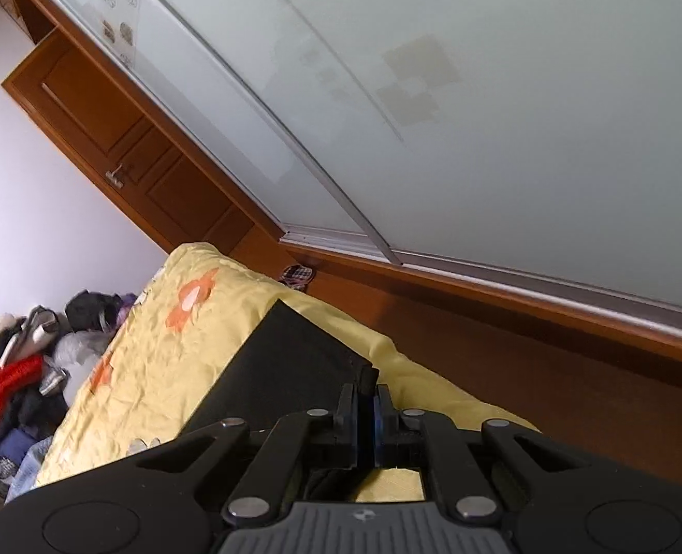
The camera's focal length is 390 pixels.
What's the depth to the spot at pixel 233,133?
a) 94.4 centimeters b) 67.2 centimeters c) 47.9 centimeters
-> a
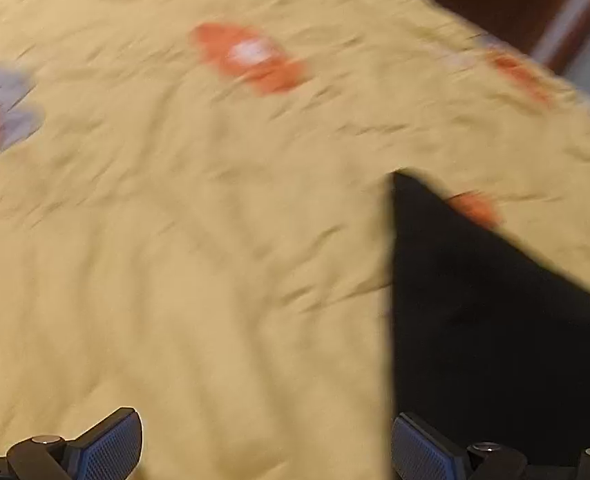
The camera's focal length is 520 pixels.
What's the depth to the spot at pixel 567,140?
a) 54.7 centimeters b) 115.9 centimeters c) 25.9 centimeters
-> a
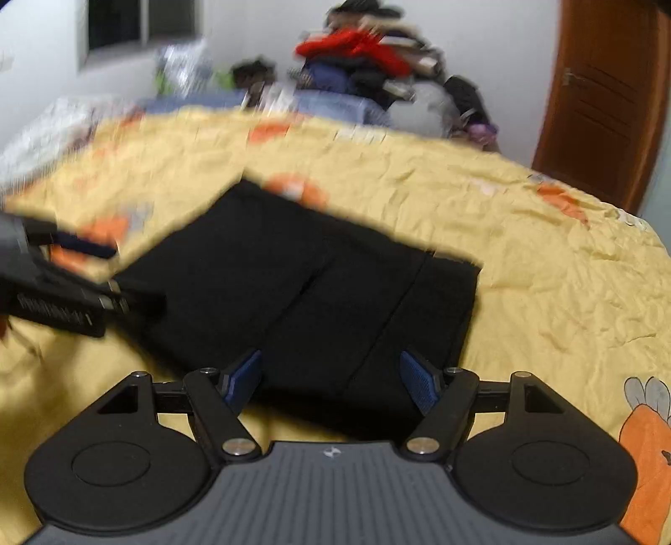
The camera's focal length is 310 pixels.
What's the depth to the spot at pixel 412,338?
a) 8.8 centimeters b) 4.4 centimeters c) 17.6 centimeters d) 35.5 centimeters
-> c
